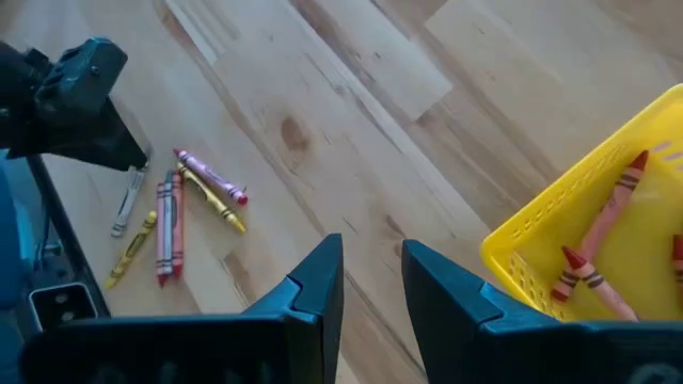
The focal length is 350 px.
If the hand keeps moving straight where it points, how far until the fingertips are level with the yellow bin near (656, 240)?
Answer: The approach-axis offset between the TCP and the yellow bin near (656, 240) is 0.066 metres.
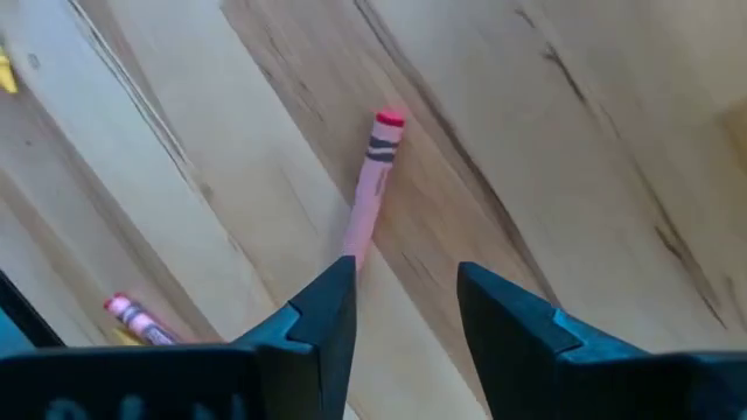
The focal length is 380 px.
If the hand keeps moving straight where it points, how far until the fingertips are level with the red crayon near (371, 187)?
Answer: The approach-axis offset between the TCP and the red crayon near (371, 187) is 0.020 metres.
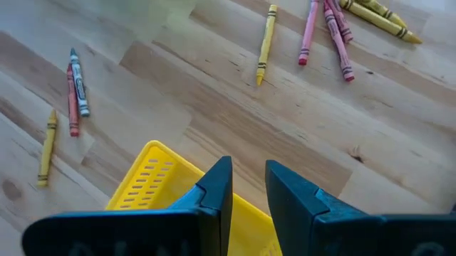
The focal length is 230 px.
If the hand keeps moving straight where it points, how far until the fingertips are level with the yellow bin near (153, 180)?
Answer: The approach-axis offset between the TCP and the yellow bin near (153, 180) is 0.101 metres.
